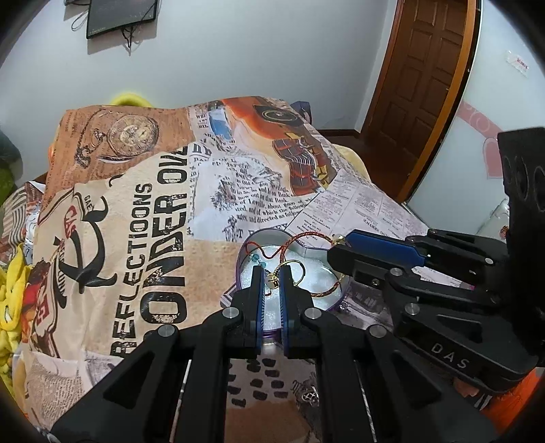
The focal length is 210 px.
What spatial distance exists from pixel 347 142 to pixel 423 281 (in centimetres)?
209.4

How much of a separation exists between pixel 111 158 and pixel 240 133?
0.308m

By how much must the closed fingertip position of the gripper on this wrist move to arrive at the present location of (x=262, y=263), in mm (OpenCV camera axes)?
(-10, 5, 53)

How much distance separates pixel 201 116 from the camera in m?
0.581

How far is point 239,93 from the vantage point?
3.941 ft

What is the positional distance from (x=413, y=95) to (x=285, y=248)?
1949 mm

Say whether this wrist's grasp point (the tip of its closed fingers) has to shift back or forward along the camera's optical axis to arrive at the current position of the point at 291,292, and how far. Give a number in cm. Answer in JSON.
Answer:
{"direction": "back", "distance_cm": 3.5}

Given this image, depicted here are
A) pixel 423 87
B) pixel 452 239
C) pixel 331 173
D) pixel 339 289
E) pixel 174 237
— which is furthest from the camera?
pixel 423 87

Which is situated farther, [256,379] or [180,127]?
[180,127]

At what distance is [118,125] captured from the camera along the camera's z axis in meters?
0.353

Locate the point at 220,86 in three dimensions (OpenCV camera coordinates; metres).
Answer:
(-0.330, -0.841, 1.101)

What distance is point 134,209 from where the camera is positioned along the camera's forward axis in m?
0.208

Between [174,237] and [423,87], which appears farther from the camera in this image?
[423,87]

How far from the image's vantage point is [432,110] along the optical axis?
3.827 ft

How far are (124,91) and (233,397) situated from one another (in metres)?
1.371

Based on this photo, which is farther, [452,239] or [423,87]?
[423,87]

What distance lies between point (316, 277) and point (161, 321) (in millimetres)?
141

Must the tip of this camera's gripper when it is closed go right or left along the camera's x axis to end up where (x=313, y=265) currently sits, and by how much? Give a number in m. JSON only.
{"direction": "right", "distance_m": 0.039}

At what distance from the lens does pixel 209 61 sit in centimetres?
94.3

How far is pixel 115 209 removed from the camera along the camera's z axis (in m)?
0.195

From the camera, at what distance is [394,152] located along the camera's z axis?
65.21 inches

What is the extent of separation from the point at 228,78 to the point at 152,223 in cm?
126.1

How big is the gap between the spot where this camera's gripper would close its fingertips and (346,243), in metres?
0.057

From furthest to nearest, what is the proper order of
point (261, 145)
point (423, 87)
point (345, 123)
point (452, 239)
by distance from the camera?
point (345, 123) → point (423, 87) → point (261, 145) → point (452, 239)

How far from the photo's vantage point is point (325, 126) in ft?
5.911

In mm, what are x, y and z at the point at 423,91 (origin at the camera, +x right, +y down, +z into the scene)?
(1262, -1070, 1160)

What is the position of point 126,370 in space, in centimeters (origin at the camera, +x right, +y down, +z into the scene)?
(-4.7, 4.8, 4.1)
